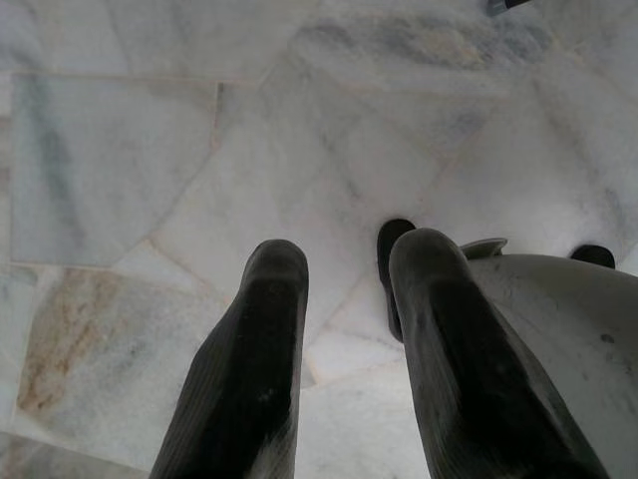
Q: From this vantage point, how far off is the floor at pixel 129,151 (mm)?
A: Maybe 667mm.
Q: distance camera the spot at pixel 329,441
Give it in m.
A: Roughly 0.664m from the viewpoint.
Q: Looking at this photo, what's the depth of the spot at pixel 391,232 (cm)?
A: 63.0cm from the camera.
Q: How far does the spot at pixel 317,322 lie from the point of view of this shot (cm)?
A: It's about 65.5cm away.
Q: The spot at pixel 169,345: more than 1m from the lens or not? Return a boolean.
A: false
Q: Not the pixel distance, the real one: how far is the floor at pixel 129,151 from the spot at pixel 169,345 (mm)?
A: Straight line: 328mm.
